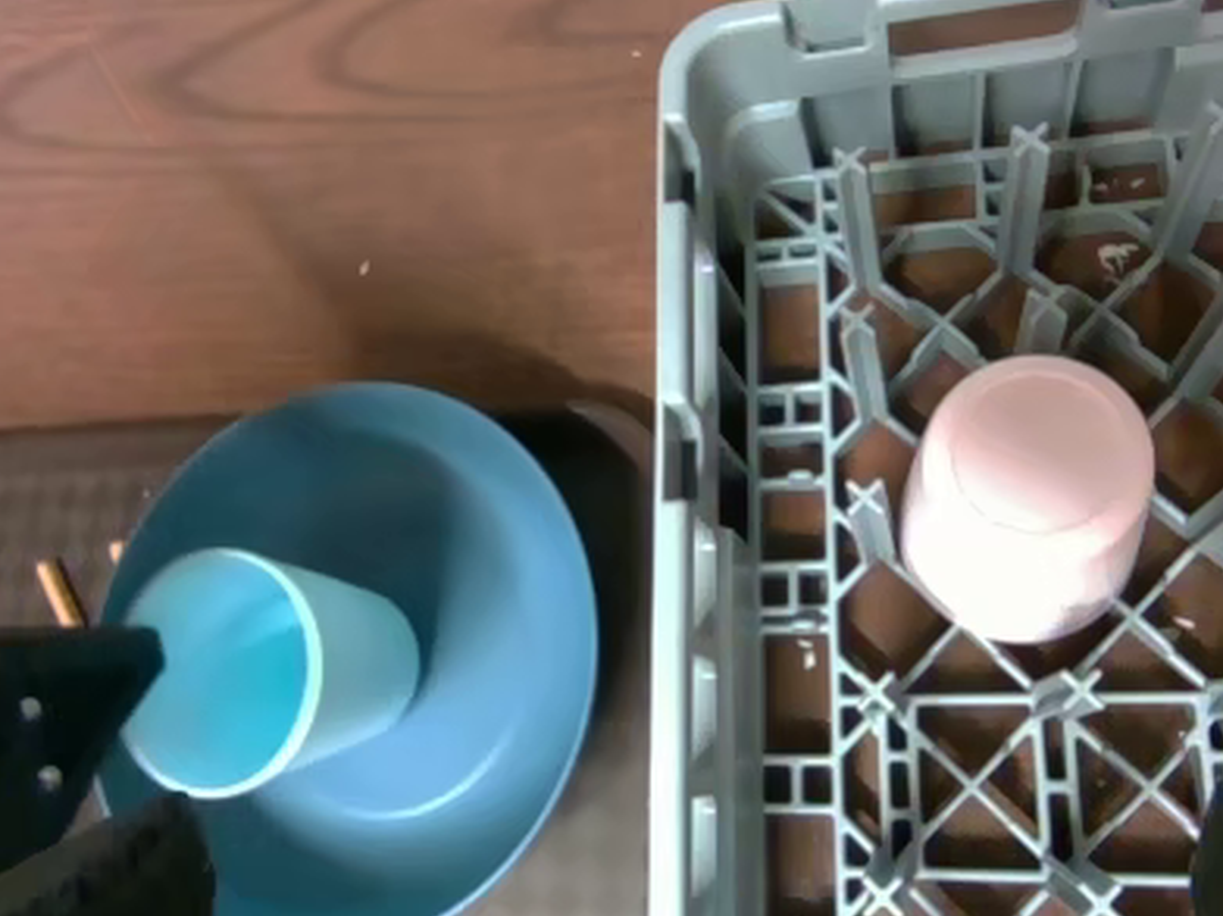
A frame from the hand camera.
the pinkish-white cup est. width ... 58 millimetres
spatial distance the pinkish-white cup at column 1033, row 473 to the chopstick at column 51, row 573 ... 416 millimetres
